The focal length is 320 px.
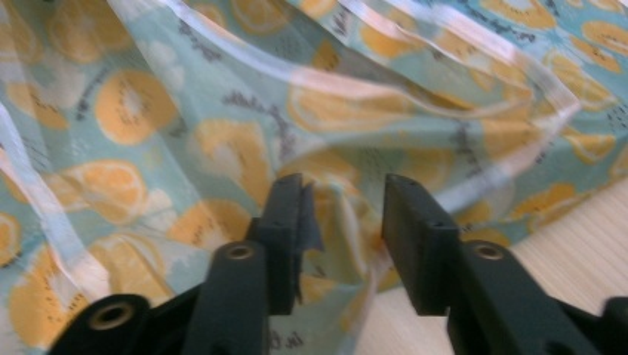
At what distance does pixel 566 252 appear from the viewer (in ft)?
0.57

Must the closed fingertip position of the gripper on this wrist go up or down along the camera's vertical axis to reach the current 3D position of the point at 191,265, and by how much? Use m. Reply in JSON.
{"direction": "down", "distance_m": 0.031}

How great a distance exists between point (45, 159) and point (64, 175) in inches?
0.49

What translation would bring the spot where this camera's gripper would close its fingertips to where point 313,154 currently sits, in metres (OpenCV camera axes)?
(-0.009, -0.016, 0.020)

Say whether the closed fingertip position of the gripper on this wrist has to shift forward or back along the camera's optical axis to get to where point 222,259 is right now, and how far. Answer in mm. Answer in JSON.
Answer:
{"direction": "back", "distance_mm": 47}

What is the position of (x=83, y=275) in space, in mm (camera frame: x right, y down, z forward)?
(-103, 44, 143)

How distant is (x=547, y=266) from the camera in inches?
6.73

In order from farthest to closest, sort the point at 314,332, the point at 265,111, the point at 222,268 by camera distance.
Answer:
the point at 265,111
the point at 314,332
the point at 222,268

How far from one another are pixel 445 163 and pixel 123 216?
0.509ft

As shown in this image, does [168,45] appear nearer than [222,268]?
No

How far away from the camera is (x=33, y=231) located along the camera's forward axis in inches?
5.98

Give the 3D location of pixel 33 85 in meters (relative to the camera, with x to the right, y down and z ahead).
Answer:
(-0.147, -0.049, 0.168)

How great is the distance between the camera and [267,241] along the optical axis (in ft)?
0.24

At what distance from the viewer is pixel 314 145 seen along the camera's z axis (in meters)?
0.13

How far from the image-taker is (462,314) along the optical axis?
0.212ft

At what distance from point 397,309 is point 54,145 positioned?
0.19 metres

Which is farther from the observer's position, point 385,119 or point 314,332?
point 385,119

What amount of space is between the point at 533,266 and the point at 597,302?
0.113 ft

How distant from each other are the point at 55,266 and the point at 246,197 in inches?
3.71

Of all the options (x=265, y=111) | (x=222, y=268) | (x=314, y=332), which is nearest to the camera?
(x=222, y=268)

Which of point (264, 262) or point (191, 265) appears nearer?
point (264, 262)

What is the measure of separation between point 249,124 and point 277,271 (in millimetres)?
81

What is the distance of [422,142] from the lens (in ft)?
0.46

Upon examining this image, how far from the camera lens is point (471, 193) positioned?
0.14 metres

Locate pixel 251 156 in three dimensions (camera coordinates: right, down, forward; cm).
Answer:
(-2.7, -0.9, 13.9)

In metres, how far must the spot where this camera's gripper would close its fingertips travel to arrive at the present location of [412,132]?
0.05

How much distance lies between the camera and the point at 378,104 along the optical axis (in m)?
0.15
